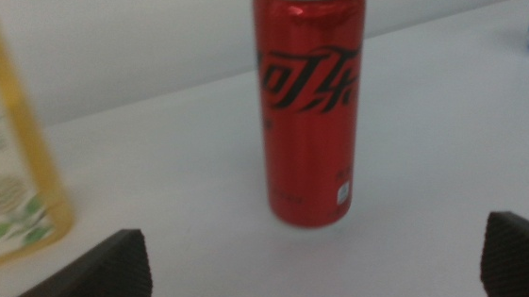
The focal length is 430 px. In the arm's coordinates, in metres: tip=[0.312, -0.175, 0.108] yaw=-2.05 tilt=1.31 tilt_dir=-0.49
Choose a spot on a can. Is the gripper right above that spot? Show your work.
Can: pixel (308, 110)
Going straight down, the gripper lands: below the image
Offset right in the image: about 0.003 m
Offset up in the image: about 0.107 m
Image right, in the arm's axes = (cos(yaw), sin(yaw)) = (cos(-2.05), sin(-2.05)) = (-0.461, -0.887)
Image up, in the arm's axes = (-sin(yaw), cos(yaw)) = (0.887, -0.461)
Move = offset right * image right + offset up * image up = 0.003 * (-0.461, -0.887) + 0.107 * (0.887, -0.461) = (0.094, -0.052) m
Goal = tip + move = (0.312, -0.175) + (0.094, -0.052) = (0.406, -0.227) m
Distance to move = sqrt(0.094^2 + (-0.052)^2) = 0.107 m
Lined up (within 0.02 m)? 0.107 >= 0.02, so no
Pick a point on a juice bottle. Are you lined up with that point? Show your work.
Juice bottle: pixel (18, 186)
Going straight down, the gripper lands: below the image
Offset right in the image: about -0.161 m
Offset up in the image: about 0.108 m
Image right, in the arm's axes = (cos(yaw), sin(yaw)) = (cos(-2.05), sin(-2.05)) = (-0.461, -0.887)
Image up, in the arm's axes = (-sin(yaw), cos(yaw)) = (0.887, -0.461)
Move = offset right * image right + offset up * image up = -0.161 * (-0.461, -0.887) + 0.108 * (0.887, -0.461) = (0.170, 0.093) m
Goal = tip + move = (0.312, -0.175) + (0.170, 0.093) = (0.482, -0.082) m
Distance to move = sqrt(0.170^2 + 0.093^2) = 0.194 m
Lined up (within 0.02 m)? 0.194 >= 0.02, so no
